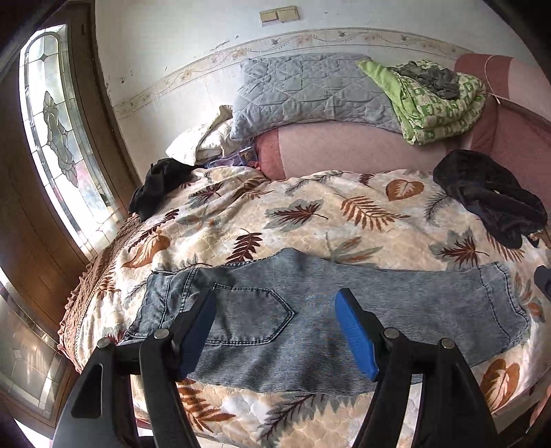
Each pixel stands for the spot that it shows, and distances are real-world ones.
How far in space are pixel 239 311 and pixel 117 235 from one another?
612mm

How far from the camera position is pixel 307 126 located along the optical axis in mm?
652

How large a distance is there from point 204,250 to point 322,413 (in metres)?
0.386

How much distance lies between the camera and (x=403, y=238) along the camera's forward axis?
358mm

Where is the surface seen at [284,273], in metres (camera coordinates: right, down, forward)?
(0.017, 0.061, 0.345)

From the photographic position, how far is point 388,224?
0.396 meters

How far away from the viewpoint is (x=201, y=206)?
0.627m

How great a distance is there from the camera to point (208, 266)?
0.416 metres

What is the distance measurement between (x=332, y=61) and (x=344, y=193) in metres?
0.551

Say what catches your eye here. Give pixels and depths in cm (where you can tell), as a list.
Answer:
- stained-glass window (59, 138)
- black garment (492, 203)
- leaf-print bedspread (310, 214): 50.2 cm
- grey pillow (310, 93): 56.6 cm

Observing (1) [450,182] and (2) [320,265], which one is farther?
(1) [450,182]

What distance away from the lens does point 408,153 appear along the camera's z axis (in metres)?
0.579

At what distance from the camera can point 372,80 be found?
20.40 inches

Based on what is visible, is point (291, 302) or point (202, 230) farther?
point (202, 230)

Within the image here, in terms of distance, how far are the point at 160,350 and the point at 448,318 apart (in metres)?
0.333

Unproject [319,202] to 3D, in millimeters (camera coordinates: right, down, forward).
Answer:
(116, -91, 537)

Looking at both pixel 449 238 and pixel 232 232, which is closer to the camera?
pixel 449 238

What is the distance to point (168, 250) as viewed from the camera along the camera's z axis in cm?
48.5
